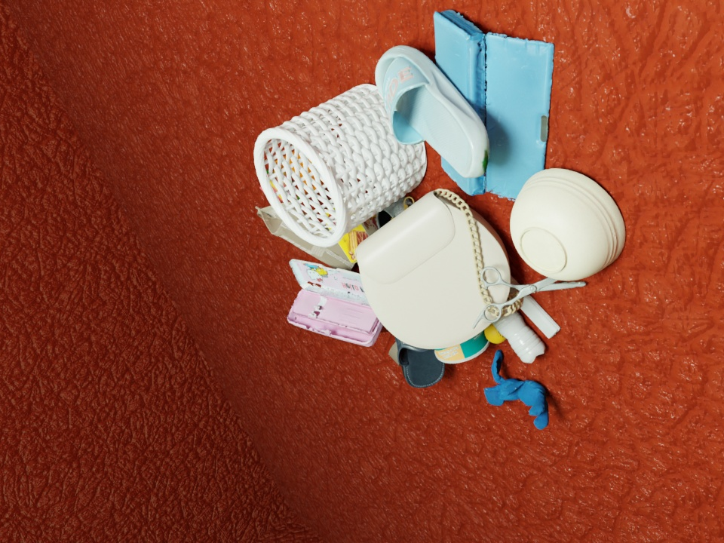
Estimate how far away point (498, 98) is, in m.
0.848
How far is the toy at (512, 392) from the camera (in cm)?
116.7
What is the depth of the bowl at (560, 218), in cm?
86.4
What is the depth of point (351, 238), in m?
1.211
